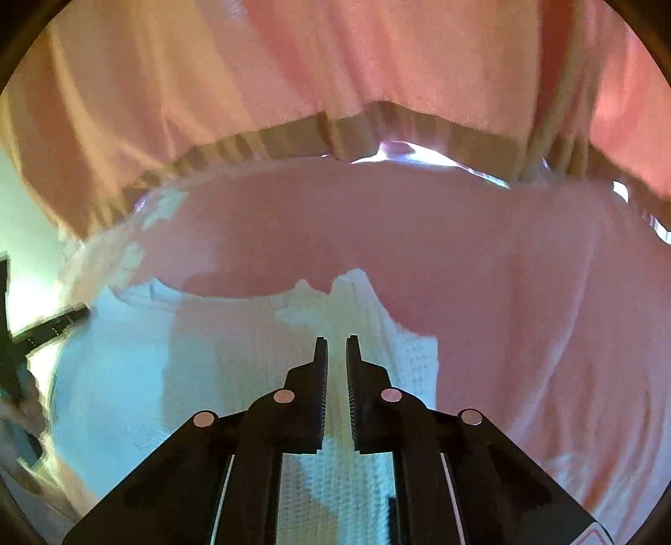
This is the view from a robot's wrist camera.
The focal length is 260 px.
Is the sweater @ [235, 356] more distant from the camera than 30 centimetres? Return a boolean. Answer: False
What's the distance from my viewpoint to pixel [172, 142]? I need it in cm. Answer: Around 31.8 centimetres
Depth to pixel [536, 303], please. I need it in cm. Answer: Around 17.6 centimetres
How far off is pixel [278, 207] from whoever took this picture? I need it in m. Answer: Around 0.305 metres
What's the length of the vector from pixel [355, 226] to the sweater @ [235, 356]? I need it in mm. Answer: Around 171 millimetres
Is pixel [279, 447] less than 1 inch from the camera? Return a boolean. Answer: False
